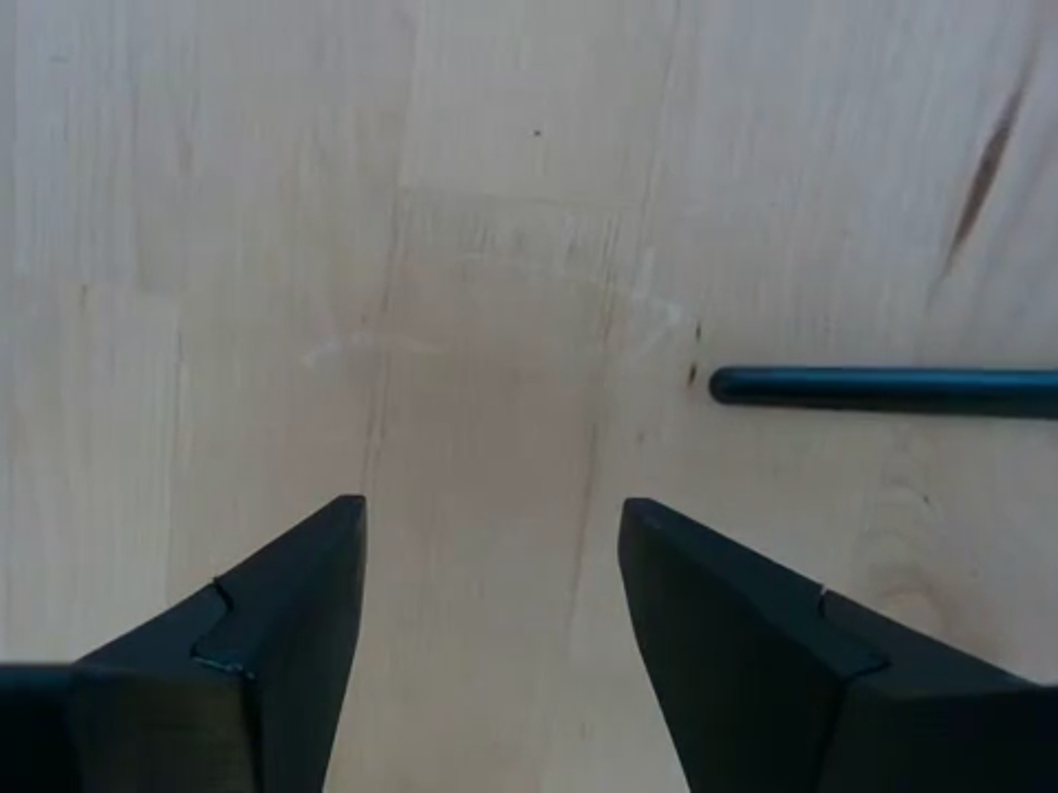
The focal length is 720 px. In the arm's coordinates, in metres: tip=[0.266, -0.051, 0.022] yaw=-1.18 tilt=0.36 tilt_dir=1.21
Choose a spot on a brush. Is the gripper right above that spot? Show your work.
Brush: at (915, 390)
Going straight down, the gripper lands at: (522, 481)
Offset right in the image ≈ 0.067 m
Offset up in the image ≈ 0.020 m
Image right, in the arm's axes = (cos(yaw), sin(yaw)) = (cos(-1.18), sin(-1.18)) = (0.381, -0.925)
Image up, in the arm's axes = (-sin(yaw), cos(yaw)) = (0.925, 0.381)
Move = offset right × image right + offset up × image up = 0.067 × (0.381, -0.925) + 0.020 × (0.925, 0.381) = (0.044, -0.054) m
Goal = tip + move = (0.266, -0.051) + (0.044, -0.054) = (0.310, -0.105) m
Distance to move = √(0.044² + (-0.054)²) = 0.070 m
Lined up (within 0.02 m)? 0.070 ≥ 0.02, so no
